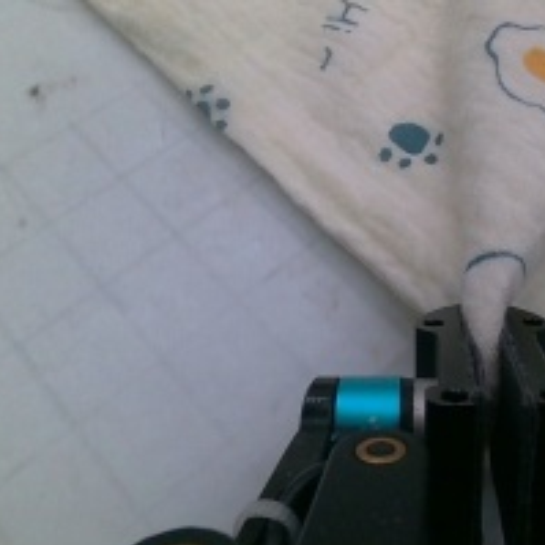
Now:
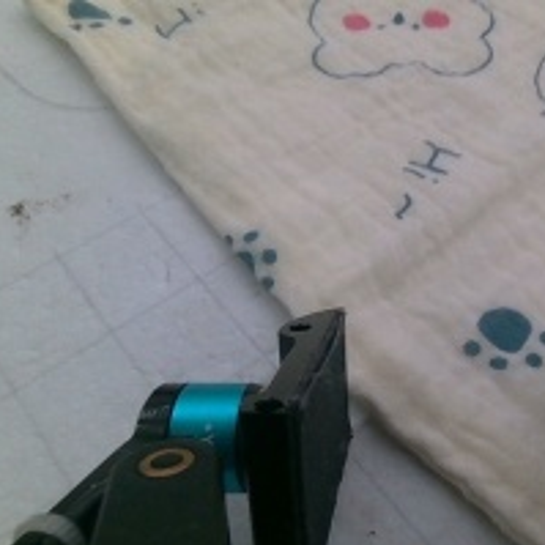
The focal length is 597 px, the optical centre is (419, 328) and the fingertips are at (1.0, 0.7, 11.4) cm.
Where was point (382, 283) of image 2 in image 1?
[319, 120]
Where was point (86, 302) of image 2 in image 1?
[99, 158]
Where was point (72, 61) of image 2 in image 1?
out of view
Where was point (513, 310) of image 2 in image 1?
[416, 124]
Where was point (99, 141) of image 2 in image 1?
[90, 34]
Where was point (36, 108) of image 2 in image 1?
[37, 11]
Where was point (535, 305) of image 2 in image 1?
[431, 117]
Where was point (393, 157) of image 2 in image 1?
[314, 19]
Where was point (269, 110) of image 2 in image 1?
out of view
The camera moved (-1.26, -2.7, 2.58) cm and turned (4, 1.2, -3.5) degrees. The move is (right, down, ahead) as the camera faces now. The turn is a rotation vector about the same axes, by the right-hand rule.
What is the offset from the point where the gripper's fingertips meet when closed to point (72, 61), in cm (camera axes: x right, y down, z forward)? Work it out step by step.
Match in image 1: out of view, so can't triangulate
Depth by eye ~ 16.1 cm
Right of the camera ~ -9.5 cm
Down from the camera ~ -7.3 cm
From the fingertips = (right, down, depth) - fingertips = (-9.5, -7.3, 16.1) - (1.0, 0.7, 11.4) = (-10.5, -8.0, 4.7) cm
Between the fingers? no
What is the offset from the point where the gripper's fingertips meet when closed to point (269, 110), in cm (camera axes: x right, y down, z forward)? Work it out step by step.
Match in image 1: out of view, so can't triangulate
Depth by eye ~ 15.4 cm
Right of the camera = (x - centre x) * depth / focal length = (269 - 419) * 15.4 / 597 = -3.9 cm
Down from the camera = (y - centre y) * depth / focal length = (110 - 328) * 15.4 / 597 = -5.6 cm
From the fingertips = (right, down, depth) - fingertips = (-3.9, -5.6, 15.4) - (1.0, 0.7, 11.4) = (-4.9, -6.3, 4.0) cm
Between the fingers? no
